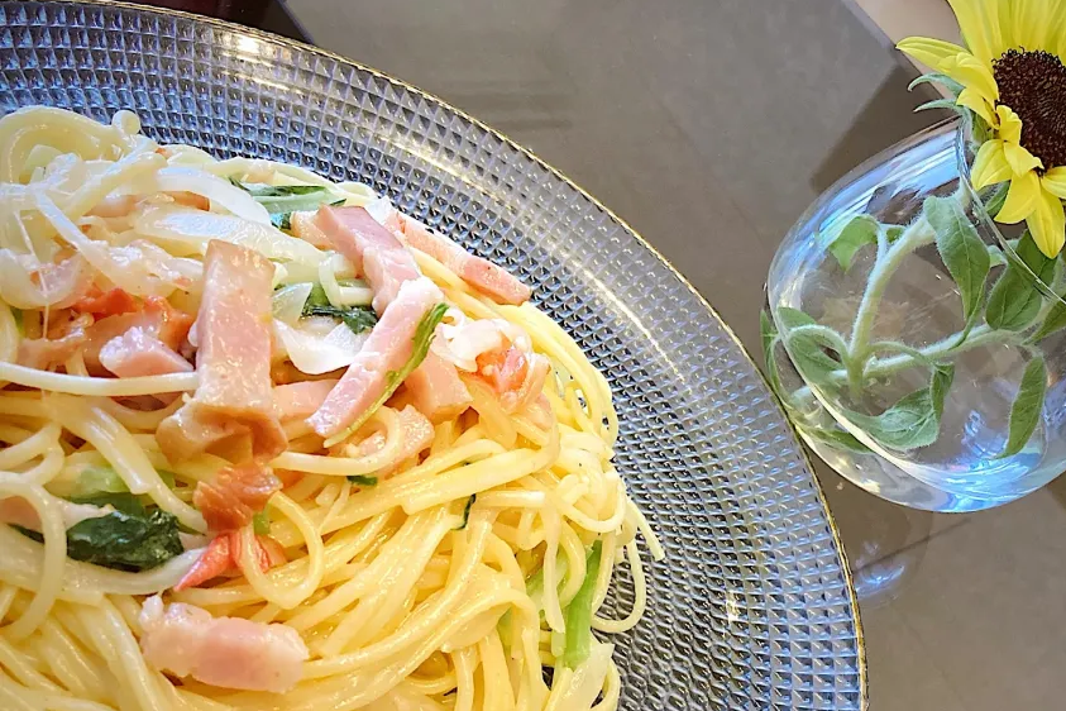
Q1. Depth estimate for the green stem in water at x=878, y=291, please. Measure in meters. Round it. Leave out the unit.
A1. 0.33

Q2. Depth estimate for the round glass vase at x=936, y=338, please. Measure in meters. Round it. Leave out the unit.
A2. 0.33

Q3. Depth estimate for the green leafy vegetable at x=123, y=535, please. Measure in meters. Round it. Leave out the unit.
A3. 0.27

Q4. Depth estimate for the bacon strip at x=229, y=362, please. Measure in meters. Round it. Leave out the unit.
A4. 0.27

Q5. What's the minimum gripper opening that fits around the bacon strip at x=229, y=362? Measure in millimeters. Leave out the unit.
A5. 13

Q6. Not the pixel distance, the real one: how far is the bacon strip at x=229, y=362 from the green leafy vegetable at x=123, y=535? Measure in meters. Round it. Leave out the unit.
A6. 0.04

